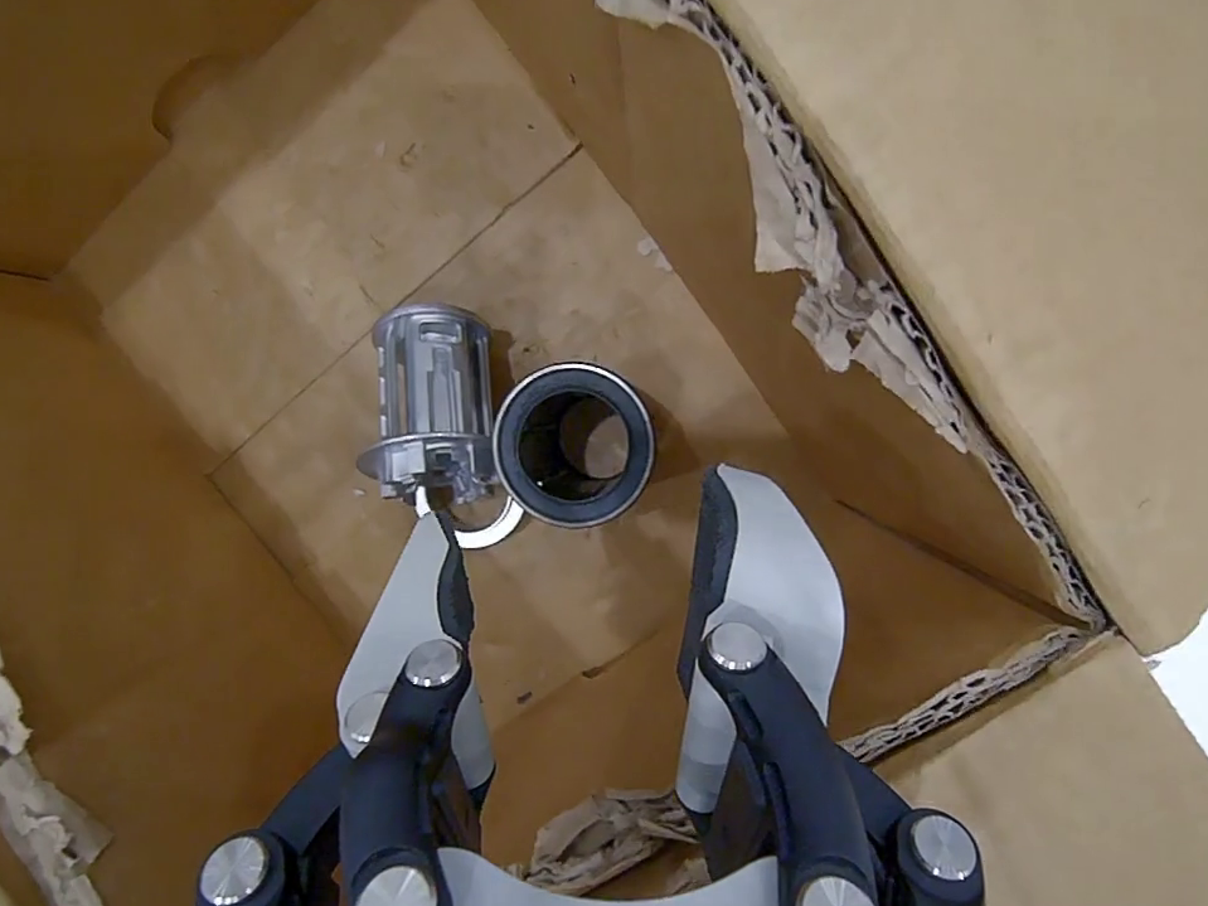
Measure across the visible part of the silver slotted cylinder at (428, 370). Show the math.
True span ≈ 6.7 cm
Edges: (428, 304), (428, 489)
Apparent span = 489 − 304 = 185 px
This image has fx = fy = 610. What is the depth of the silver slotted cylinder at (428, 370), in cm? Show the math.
Distance from the camera = focal length × true span / apparent span = 610 × 6.7 / 185 = 22.1 cm
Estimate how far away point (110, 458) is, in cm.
23.0
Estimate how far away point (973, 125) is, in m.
0.094
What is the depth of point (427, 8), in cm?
22.9
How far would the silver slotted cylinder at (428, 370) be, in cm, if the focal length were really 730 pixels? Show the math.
Distance from the camera = focal length × true span / apparent span = 730 × 6.7 / 185 = 26.4 cm
